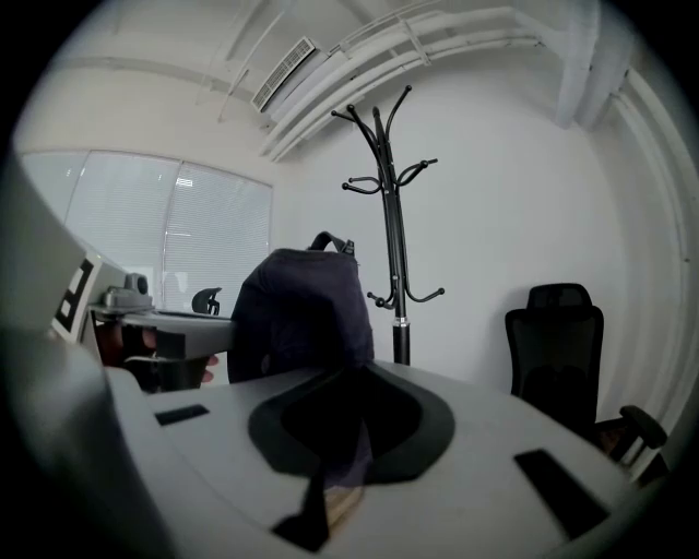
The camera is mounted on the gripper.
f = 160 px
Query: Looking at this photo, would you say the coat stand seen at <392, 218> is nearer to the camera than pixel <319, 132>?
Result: yep
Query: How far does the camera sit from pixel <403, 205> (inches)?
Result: roughly 42.1 in
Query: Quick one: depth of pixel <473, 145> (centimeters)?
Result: roughly 73.2 cm
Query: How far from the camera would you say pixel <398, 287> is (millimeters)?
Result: roughly 419 mm
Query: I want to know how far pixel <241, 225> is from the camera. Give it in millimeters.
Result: roughly 1550 mm
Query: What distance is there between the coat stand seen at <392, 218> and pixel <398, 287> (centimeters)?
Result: roughly 18.9 cm
